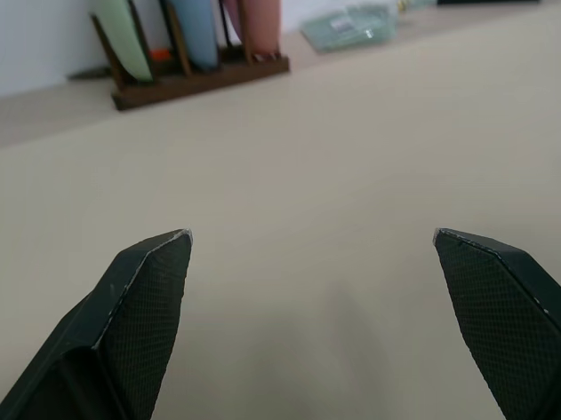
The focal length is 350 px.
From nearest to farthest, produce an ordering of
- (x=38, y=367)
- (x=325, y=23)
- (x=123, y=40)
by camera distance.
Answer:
(x=38, y=367) → (x=123, y=40) → (x=325, y=23)

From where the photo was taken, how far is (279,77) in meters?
0.445

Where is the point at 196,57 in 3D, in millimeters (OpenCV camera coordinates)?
(-97, -177, 405)

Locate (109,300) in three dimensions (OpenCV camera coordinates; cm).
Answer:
(-3.0, 1.6, 6.2)

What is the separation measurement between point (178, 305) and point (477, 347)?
72 mm

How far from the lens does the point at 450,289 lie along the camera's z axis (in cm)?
9.4

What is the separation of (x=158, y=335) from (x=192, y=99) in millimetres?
382

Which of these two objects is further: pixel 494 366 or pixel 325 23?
pixel 325 23

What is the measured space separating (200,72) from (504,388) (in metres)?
0.426

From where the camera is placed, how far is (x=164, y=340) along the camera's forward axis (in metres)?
0.078

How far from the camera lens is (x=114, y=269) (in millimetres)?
69

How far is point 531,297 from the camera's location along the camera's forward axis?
6.4cm

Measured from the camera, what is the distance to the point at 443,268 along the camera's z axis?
9.8cm

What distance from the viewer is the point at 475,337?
0.265 feet

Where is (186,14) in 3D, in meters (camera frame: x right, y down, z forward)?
(-0.099, -0.207, 0.368)

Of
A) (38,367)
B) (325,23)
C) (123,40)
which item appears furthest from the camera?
(325,23)

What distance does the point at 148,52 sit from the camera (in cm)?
38.8

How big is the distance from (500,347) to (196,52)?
41.6 centimetres

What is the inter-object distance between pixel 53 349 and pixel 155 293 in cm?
2.2

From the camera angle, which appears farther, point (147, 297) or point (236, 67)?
point (236, 67)

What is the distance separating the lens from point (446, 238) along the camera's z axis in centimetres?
9.5

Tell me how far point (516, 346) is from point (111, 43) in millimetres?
419

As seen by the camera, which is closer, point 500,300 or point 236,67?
point 500,300
